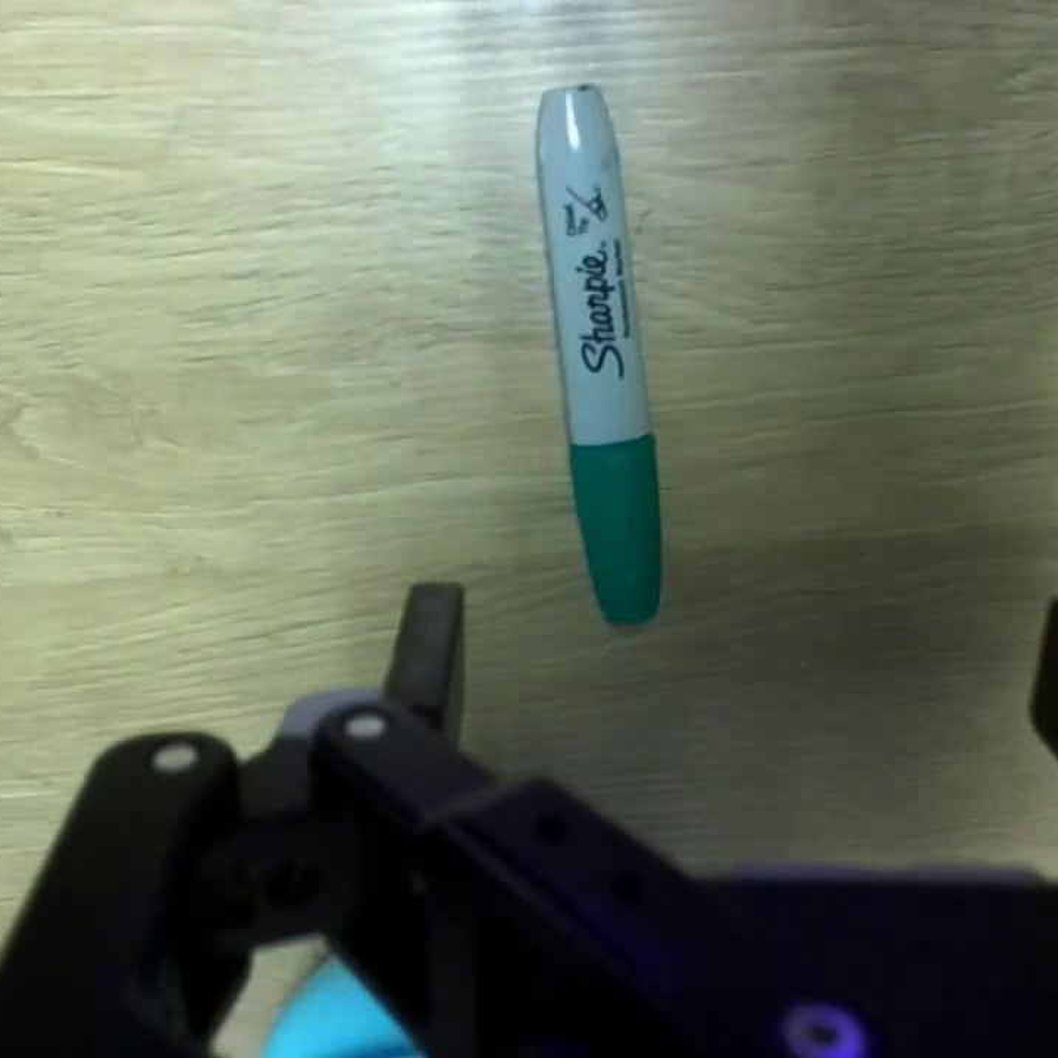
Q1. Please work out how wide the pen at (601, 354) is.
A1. 2.1 cm

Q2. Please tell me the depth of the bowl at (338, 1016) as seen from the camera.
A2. 32.3 cm

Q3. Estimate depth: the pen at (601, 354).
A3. 27.5 cm

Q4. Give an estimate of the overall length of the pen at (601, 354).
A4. 14.2 cm

